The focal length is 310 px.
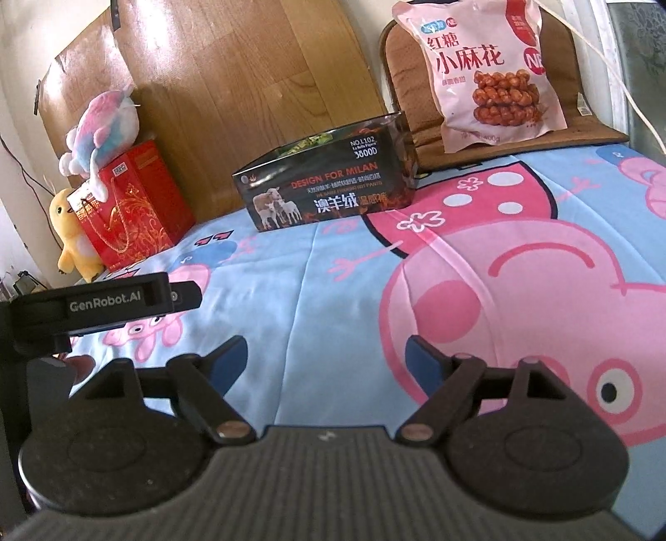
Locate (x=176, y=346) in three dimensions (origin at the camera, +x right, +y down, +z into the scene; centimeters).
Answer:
(-12.8, 6.7, 23.9)

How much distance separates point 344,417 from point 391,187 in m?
0.219

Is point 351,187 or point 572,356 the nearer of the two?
point 572,356

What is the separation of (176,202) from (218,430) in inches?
22.19

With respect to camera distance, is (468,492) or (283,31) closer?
(468,492)

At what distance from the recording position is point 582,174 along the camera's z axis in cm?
22.5

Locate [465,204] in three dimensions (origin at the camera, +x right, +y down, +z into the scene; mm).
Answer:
(128, -59, 259)

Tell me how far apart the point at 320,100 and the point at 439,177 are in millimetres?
244

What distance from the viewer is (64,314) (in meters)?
0.090

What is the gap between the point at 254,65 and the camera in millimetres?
412

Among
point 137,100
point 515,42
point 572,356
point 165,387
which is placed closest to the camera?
point 165,387

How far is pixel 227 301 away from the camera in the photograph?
0.878ft

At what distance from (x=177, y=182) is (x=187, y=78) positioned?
0.685 feet

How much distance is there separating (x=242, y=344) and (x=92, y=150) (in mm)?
489

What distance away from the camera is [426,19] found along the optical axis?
29.3cm

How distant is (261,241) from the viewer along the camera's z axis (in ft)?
1.164

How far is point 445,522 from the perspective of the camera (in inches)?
1.23

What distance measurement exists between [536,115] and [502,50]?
102 millimetres

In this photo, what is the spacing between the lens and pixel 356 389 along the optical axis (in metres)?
0.151

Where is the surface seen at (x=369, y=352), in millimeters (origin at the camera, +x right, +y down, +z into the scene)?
(24, 47, 168)

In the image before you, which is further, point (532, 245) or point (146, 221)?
point (146, 221)

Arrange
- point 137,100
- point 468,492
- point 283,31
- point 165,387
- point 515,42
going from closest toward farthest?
point 468,492
point 165,387
point 515,42
point 283,31
point 137,100

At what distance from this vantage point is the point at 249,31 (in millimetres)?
373
